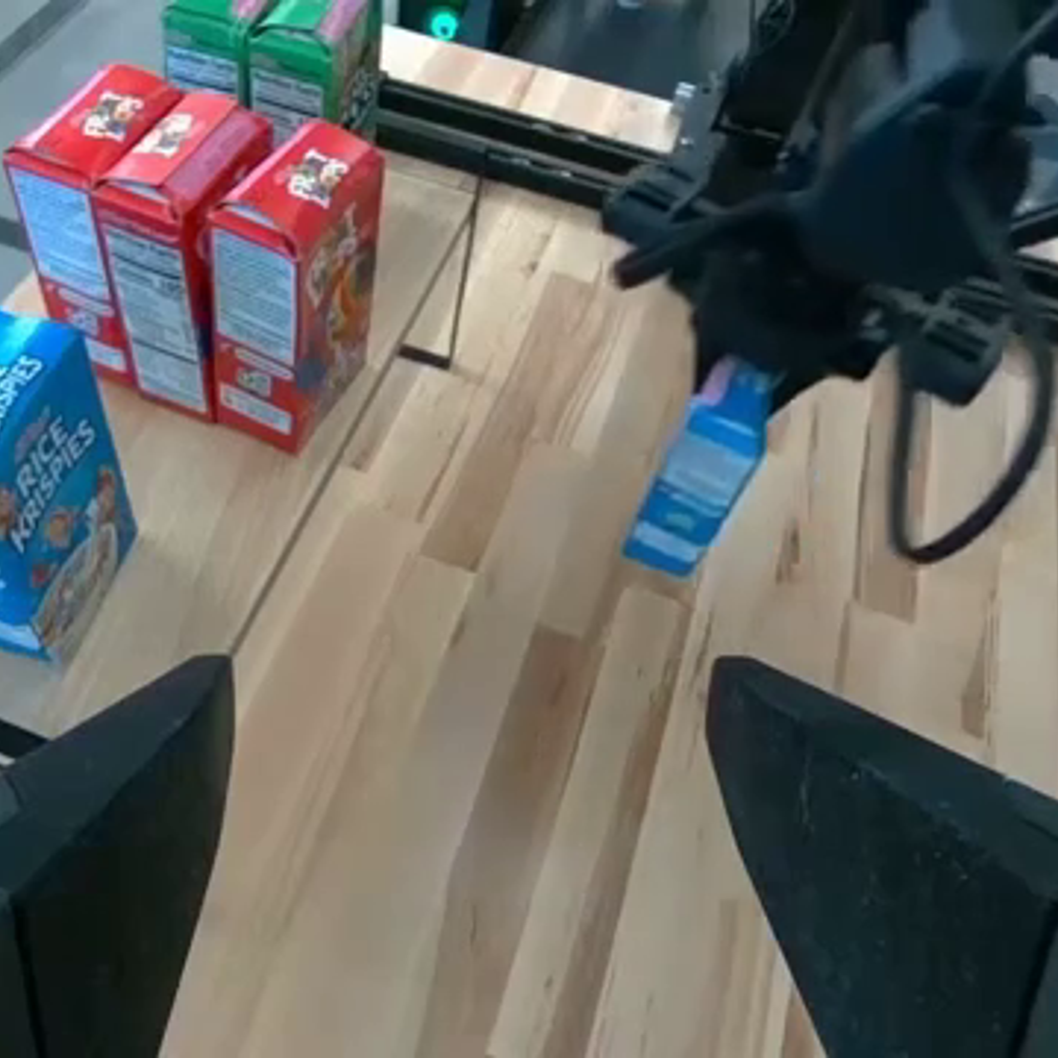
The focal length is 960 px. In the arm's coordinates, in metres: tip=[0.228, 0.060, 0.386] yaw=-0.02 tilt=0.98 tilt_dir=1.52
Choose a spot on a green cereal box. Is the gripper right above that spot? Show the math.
Green cereal box: at (315, 45)
Where the gripper would land: below the image
Gap right in the image ≈ -0.042 m
Gap up in the image ≈ 0.379 m
Image right, in the arm's axes = (cos(yaw), sin(yaw)) = (cos(-0.02), sin(-0.02)) = (1.000, -0.020)
Image up, in the arm's axes = (-sin(yaw), cos(yaw)) = (0.020, 1.000)
Move = gap right · image right + gap up · image up = -0.042 · (1.000, -0.020) + 0.379 · (0.020, 1.000) = (-0.034, 0.380) m
Target = tip + move = (0.228, 0.060) + (-0.034, 0.380) = (0.194, 0.440) m
Length of the move = √((-0.034)² + 0.380²) = 0.382 m
Lined up (within 0.02 m)? 0.382 ≥ 0.02, so no
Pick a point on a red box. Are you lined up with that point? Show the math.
Red box: at (295, 221)
Where the gripper would land: below the image
Gap right in the image ≈ -0.043 m
Gap up in the image ≈ 0.251 m
Image right, in the arm's axes = (cos(yaw), sin(yaw)) = (cos(-0.02), sin(-0.02)) = (1.000, -0.020)
Image up, in the arm's axes = (-sin(yaw), cos(yaw)) = (0.020, 1.000)
Move = gap right · image right + gap up · image up = -0.043 · (1.000, -0.020) + 0.251 · (0.020, 1.000) = (-0.038, 0.252) m
Target = tip + move = (0.228, 0.060) + (-0.038, 0.252) = (0.190, 0.312) m
Length of the move = √((-0.038)² + 0.252²) = 0.255 m
Lined up (within 0.02 m)? 0.255 ≥ 0.02, so no
